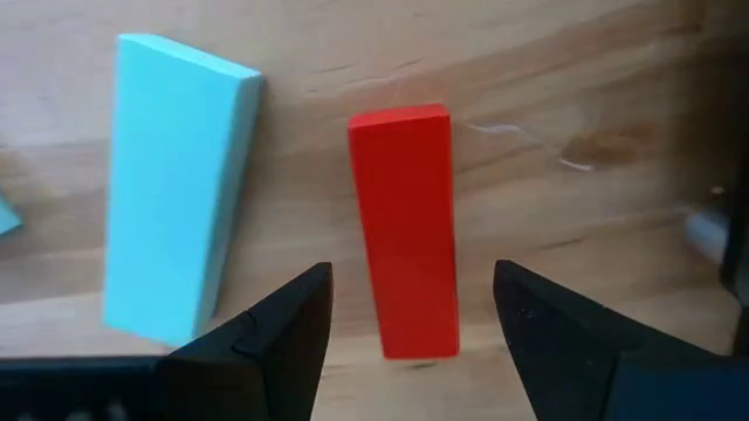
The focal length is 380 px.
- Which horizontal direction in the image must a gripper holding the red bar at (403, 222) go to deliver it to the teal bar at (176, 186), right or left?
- Left
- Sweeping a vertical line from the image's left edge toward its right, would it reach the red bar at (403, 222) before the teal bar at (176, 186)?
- No
